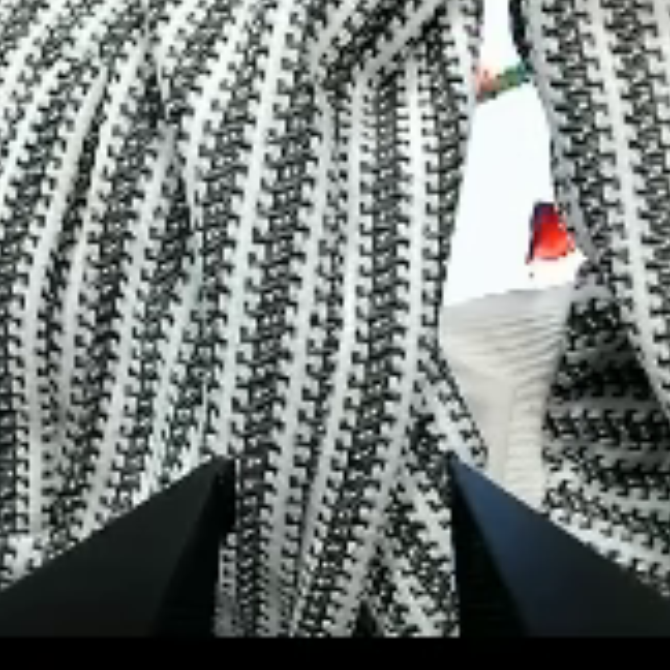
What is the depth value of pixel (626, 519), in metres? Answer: about 0.243 m
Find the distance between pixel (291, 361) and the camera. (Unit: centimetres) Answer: about 21.4 cm
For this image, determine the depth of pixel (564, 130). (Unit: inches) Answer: about 9.3 in
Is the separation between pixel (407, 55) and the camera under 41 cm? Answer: yep
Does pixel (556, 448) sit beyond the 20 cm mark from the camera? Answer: yep
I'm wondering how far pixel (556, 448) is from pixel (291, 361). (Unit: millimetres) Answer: about 82 mm
